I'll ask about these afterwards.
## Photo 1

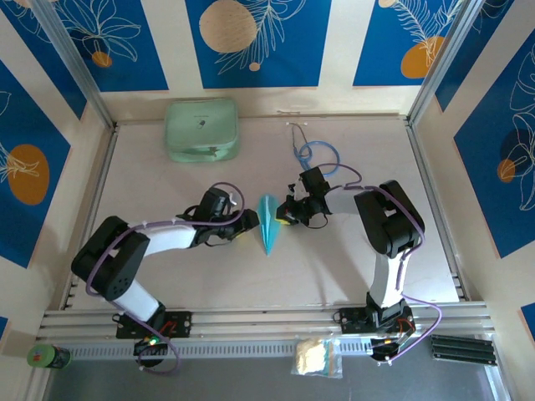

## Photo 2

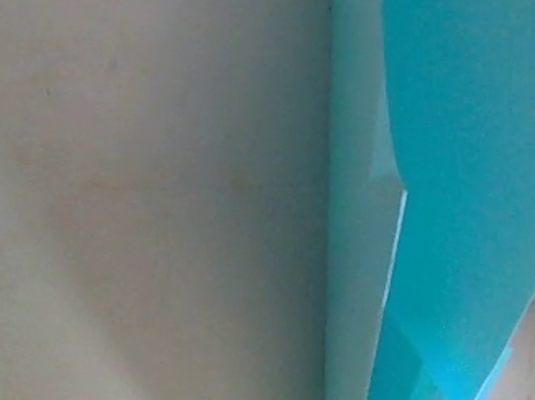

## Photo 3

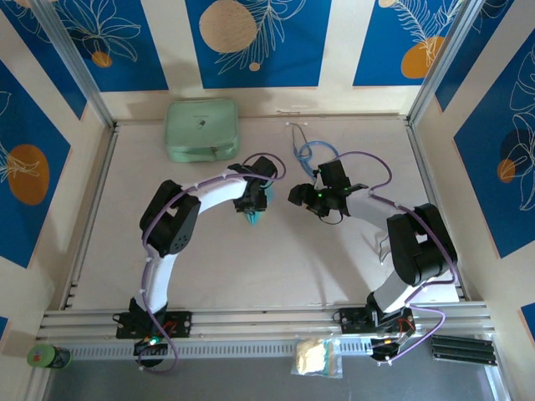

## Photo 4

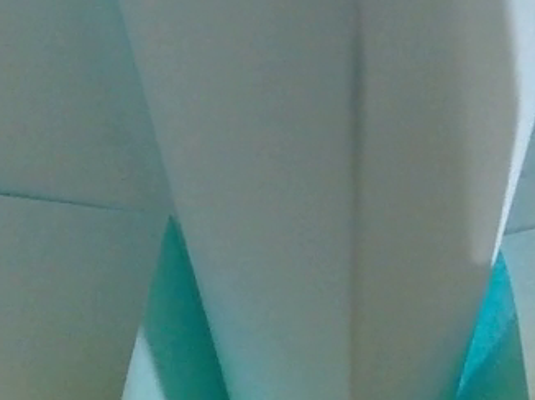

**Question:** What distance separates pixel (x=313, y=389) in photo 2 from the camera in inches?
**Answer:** 5.7

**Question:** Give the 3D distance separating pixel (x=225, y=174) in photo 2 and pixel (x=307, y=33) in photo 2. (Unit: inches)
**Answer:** 1.4

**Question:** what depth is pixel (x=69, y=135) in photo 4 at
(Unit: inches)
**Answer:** 3.3

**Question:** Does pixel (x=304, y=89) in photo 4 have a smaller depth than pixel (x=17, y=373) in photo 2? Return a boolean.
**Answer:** True

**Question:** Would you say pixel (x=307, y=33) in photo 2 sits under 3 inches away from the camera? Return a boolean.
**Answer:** False

